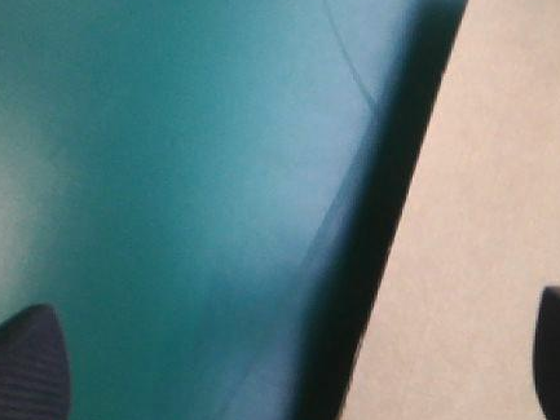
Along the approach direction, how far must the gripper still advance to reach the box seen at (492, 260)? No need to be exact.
Approx. 12 cm.
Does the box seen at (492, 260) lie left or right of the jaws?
That's right.
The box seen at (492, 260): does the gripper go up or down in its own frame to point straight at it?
It's down.
